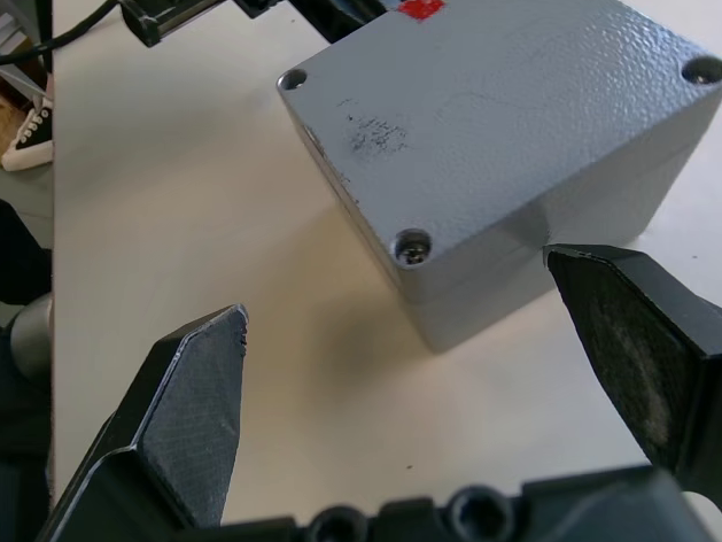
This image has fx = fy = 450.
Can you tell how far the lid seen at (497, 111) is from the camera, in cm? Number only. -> 9.8
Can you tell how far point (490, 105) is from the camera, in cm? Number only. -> 9.9
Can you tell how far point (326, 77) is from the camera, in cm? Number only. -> 11.7
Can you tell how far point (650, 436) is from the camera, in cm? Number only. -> 7.2
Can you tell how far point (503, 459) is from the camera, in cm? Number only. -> 12.6
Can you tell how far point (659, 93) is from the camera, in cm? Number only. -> 9.0
